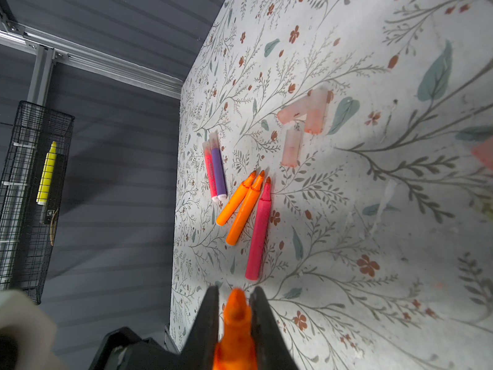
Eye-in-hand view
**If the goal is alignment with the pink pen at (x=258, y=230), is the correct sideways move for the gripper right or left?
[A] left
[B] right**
B

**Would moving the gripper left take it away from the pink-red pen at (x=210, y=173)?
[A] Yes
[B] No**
B

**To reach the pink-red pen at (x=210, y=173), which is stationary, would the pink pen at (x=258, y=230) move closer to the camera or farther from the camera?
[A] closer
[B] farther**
B

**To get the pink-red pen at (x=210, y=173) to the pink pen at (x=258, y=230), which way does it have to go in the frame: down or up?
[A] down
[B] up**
A

